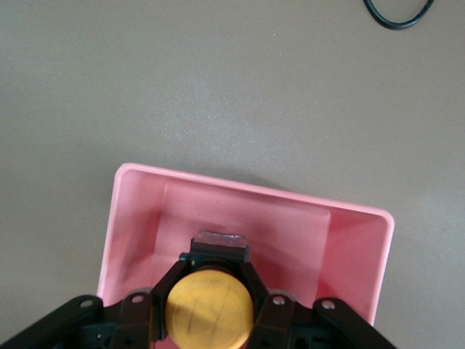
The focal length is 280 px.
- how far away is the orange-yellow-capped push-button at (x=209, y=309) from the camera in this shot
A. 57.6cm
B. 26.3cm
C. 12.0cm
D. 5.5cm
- C. 12.0cm
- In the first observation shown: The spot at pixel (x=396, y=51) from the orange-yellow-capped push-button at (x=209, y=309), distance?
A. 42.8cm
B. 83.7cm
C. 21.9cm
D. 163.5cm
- C. 21.9cm
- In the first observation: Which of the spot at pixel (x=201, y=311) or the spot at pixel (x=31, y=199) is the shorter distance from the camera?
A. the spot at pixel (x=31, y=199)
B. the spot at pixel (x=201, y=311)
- B. the spot at pixel (x=201, y=311)
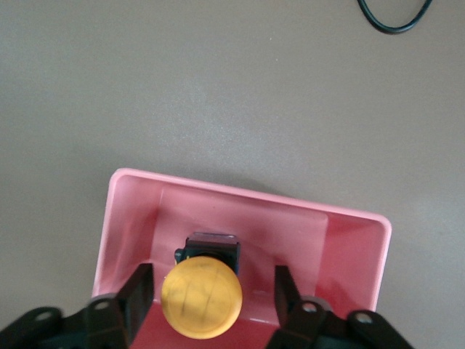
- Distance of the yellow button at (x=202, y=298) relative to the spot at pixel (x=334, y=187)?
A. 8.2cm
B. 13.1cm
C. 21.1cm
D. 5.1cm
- B. 13.1cm
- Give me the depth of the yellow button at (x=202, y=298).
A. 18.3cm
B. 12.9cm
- B. 12.9cm
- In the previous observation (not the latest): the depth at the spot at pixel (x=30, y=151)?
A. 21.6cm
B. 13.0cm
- A. 21.6cm
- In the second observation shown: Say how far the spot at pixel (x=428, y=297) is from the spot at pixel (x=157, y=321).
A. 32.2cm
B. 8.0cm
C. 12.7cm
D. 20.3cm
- D. 20.3cm
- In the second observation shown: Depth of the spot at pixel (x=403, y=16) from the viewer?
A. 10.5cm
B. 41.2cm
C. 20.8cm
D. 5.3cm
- C. 20.8cm
